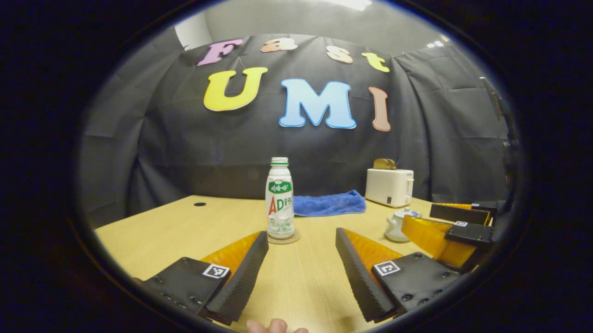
left or right: which way does the white teapot go to reach the bottle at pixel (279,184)?
Answer: left
To end up at the bottle, should the white toaster be nudged left or right?
Answer: left
Compared with the blue cloth at pixel (346,202), is the bottle closer to the camera or farther from it?
Answer: closer
Robot gripper fingers open to 2.6 cm: is the bottle narrow enough to fit between them? (yes/no)
Answer: no
can you tell me if the white toaster is down or up from the white teapot in the picture?
Answer: up
Compared with the blue cloth at pixel (346,202), is the white teapot farther from the camera or closer to it?
Answer: closer
Taking the white toaster as the reference, is the bottle closer or farther from the camera's point of view?
Answer: closer
With respect to the picture, does the bottle head down or up to reach the white teapot?
Answer: down
